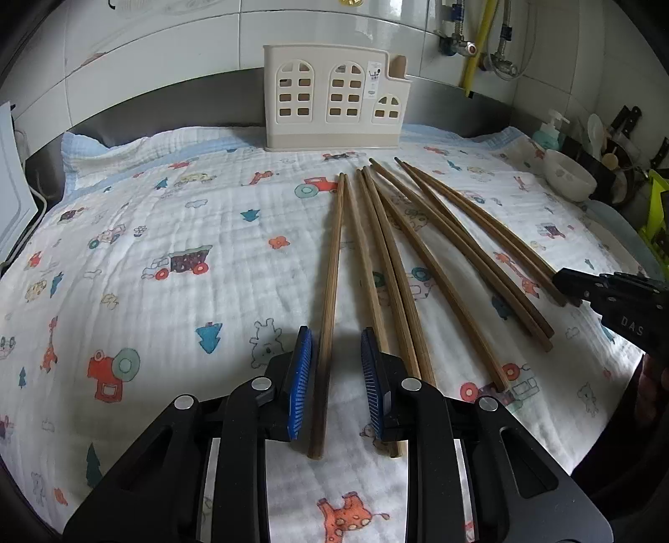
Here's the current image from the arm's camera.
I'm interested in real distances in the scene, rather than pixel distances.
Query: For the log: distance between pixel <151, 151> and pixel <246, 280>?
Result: Approximately 32 cm.
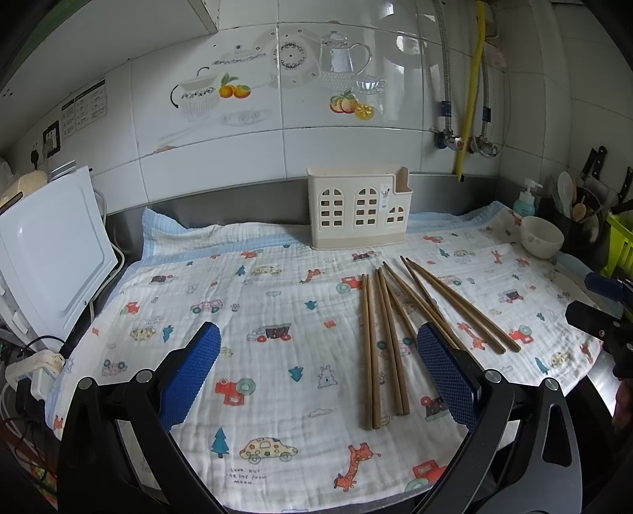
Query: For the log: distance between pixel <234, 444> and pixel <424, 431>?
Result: Approximately 18 cm.
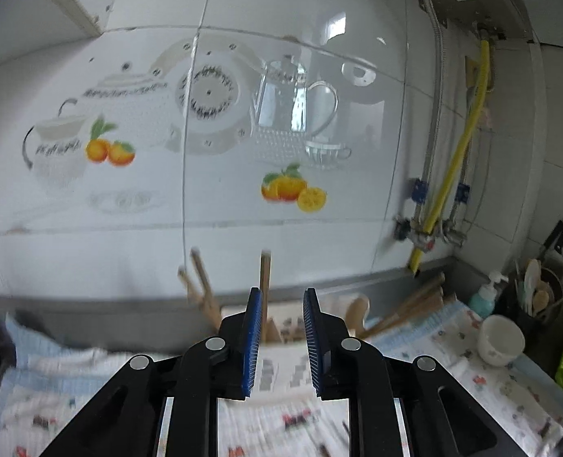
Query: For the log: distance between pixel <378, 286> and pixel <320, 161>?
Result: Approximately 27 cm.
